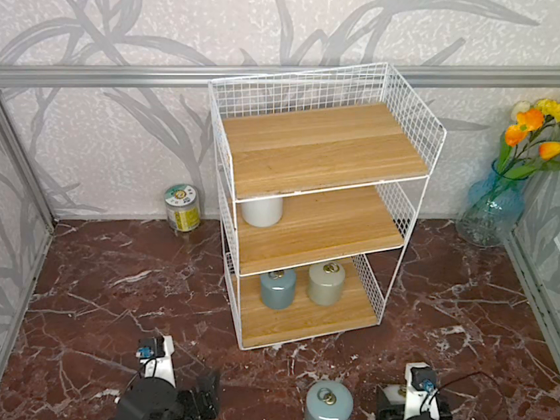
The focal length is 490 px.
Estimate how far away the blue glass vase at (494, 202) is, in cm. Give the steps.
Physical size ~ 21.7 cm
Endpoints: (473, 245), (516, 160)
Size in the image = sqrt((516 - 473)**2 + (245 - 160)**2) = 95 px
Distance from the camera = focal length * physical size / size in the image = 490 * 21.7 / 95 = 111.9 cm
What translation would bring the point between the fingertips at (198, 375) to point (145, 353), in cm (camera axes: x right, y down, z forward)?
-5.9, -6.0, -12.3
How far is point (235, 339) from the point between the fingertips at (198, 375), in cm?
19.2
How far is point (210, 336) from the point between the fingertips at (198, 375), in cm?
20.8
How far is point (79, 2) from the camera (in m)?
0.87
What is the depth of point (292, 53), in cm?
95.1
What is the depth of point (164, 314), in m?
1.06
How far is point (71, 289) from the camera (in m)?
1.10
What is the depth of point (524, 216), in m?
1.23
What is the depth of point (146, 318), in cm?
105.0
